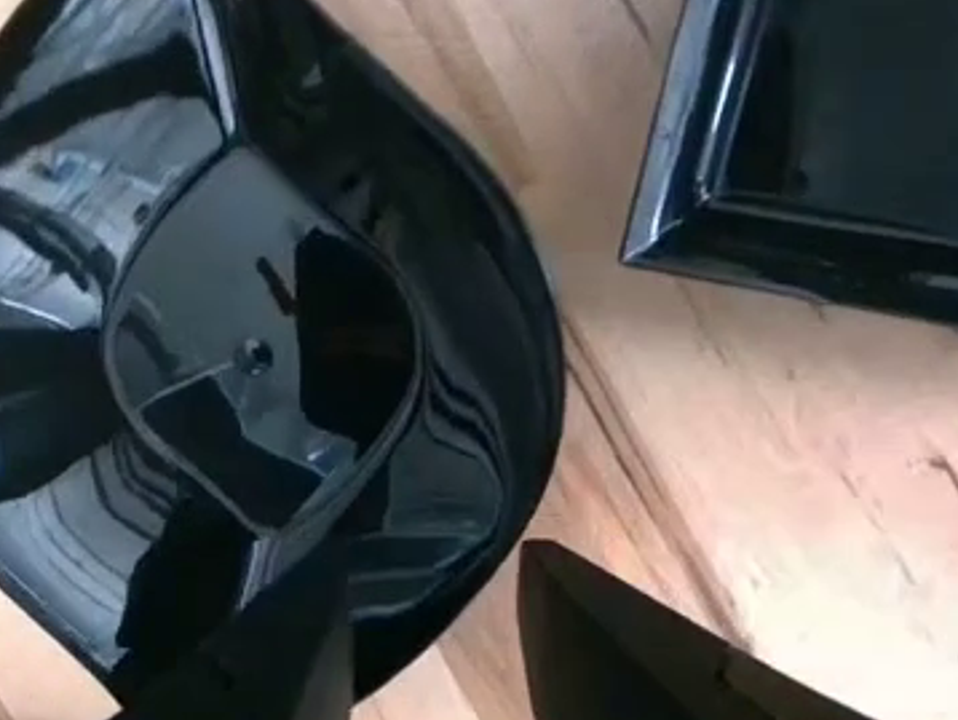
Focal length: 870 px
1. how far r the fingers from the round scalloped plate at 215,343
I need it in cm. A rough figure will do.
4 cm
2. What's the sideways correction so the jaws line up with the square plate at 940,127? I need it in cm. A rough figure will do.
5 cm right
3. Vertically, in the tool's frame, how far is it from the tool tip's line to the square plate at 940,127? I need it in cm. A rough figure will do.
5 cm up
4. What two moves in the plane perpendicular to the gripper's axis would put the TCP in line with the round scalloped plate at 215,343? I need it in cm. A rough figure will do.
3 cm left and 3 cm up
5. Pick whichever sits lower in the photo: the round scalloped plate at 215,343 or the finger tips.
the finger tips
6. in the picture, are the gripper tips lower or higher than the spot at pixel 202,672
higher
